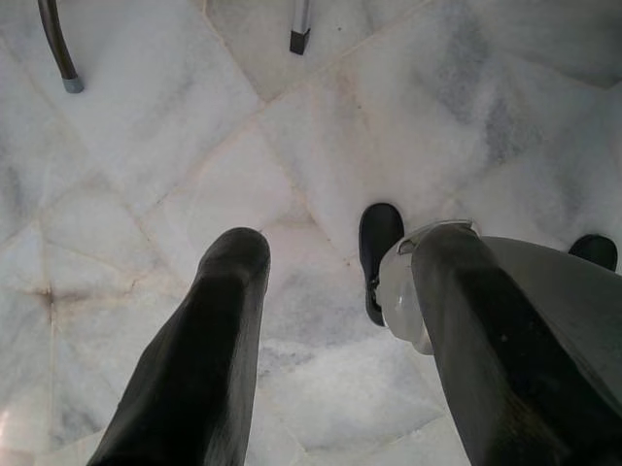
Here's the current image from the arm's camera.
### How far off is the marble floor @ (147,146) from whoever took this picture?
60.6 centimetres

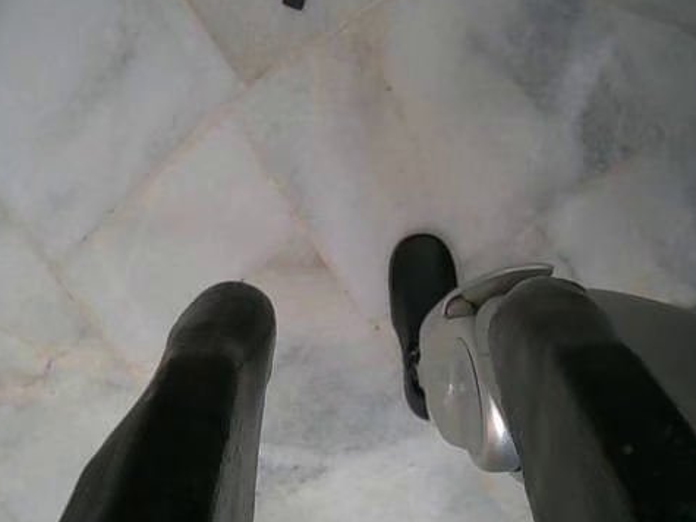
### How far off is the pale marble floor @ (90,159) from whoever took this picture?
59.7 centimetres

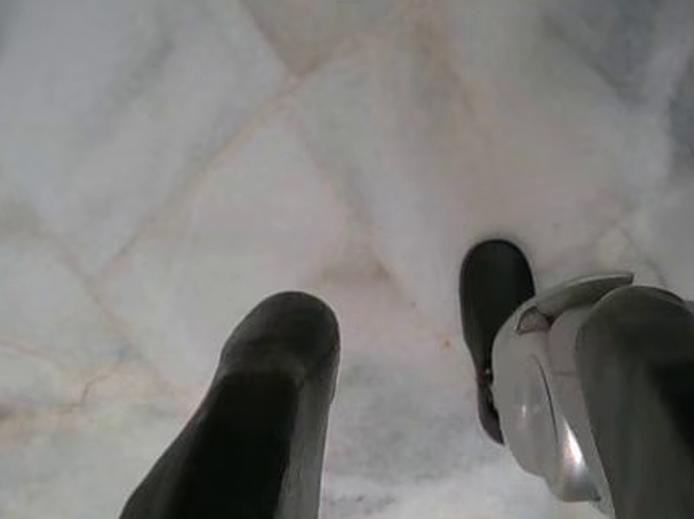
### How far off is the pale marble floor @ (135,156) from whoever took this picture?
62.1 centimetres

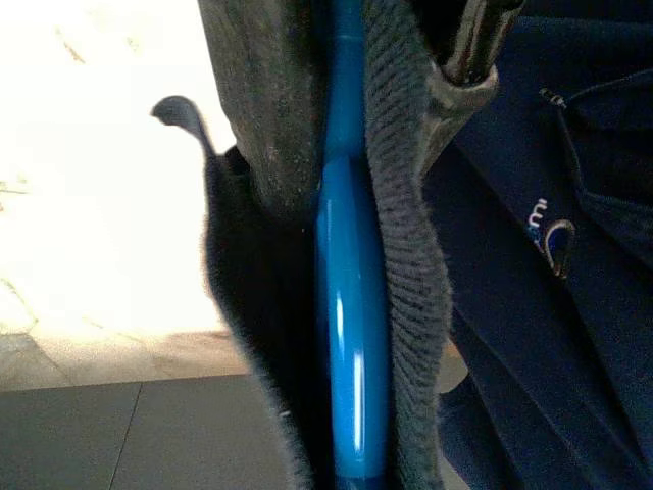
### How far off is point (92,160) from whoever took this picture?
76.3 centimetres

